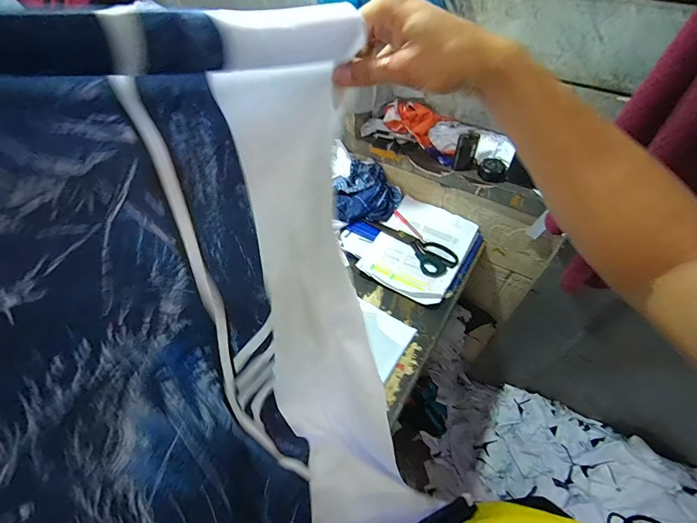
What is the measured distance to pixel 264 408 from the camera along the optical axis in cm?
40.4

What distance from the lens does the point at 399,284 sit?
0.797 m

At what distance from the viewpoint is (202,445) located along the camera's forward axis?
1.013 feet

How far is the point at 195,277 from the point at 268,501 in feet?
0.862

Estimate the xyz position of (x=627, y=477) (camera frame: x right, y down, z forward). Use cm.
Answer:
(75.6, 58.5, 91.2)

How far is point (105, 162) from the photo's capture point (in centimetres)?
19.4

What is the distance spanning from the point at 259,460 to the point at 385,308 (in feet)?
1.537

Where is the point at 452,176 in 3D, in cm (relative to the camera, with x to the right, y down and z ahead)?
(25.0, -20.4, 80.8)

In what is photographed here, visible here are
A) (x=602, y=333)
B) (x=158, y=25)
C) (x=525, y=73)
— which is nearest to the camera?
(x=158, y=25)

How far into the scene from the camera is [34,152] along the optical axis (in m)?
0.169

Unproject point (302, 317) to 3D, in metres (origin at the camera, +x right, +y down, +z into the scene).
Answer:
(-0.052, 0.063, 0.382)

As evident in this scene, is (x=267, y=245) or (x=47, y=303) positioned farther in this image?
(x=267, y=245)

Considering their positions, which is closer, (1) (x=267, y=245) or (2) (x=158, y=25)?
(2) (x=158, y=25)

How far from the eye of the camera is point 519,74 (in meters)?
0.253

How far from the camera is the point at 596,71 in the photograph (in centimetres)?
59.6

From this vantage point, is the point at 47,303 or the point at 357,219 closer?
the point at 47,303

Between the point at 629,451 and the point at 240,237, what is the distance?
4.073 ft

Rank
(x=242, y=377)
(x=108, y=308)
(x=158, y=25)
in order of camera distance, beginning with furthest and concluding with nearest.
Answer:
(x=242, y=377) > (x=108, y=308) > (x=158, y=25)

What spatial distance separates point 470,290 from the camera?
109.9 cm

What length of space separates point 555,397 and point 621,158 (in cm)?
111.0

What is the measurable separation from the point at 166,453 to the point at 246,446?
0.356 feet

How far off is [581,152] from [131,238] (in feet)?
1.105

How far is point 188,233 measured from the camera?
0.240 metres
